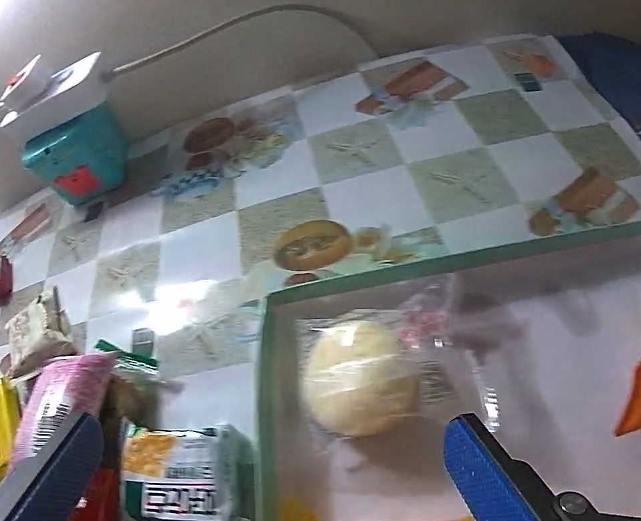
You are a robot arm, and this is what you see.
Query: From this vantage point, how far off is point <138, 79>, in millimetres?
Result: 342
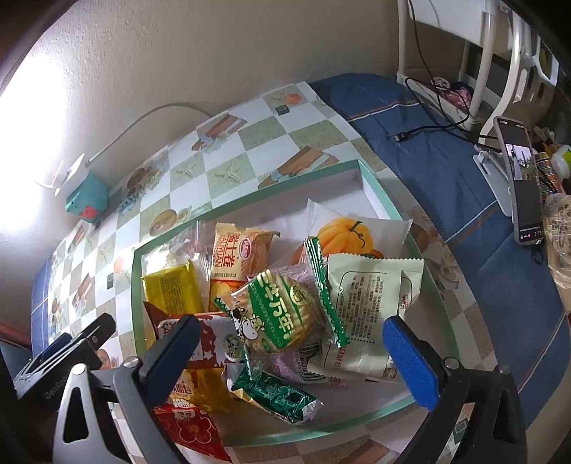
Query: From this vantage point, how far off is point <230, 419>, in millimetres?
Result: 158
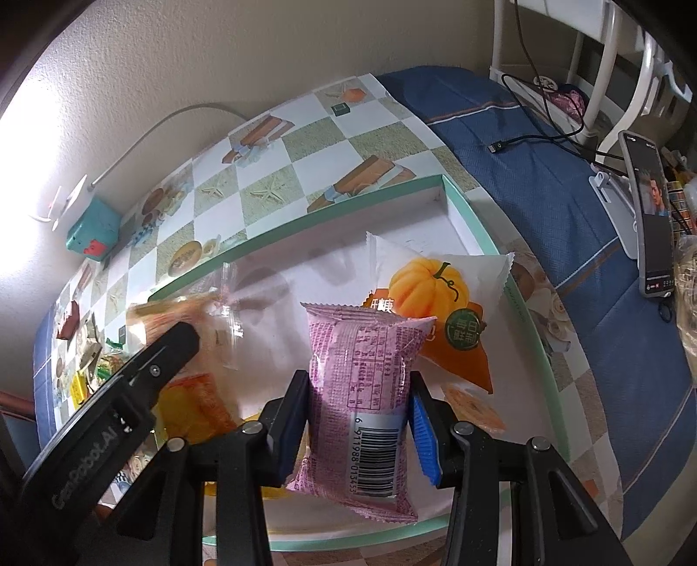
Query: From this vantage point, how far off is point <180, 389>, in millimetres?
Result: 113
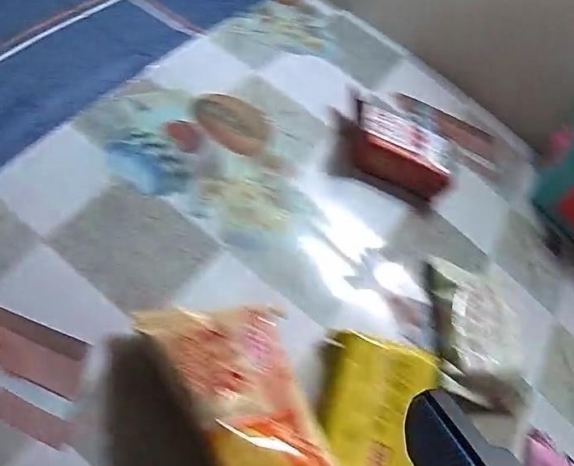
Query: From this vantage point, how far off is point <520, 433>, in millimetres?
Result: 255
